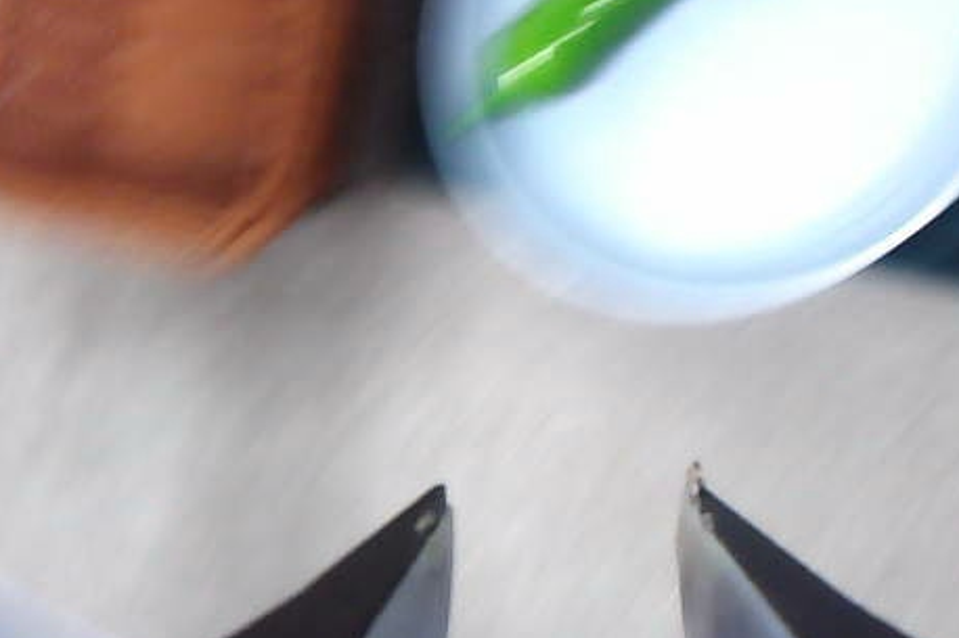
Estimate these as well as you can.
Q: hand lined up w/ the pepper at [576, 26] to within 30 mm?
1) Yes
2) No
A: 2) No
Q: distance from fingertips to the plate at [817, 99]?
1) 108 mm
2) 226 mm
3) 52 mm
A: 2) 226 mm
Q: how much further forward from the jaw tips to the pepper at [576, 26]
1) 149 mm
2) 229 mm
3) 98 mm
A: 2) 229 mm
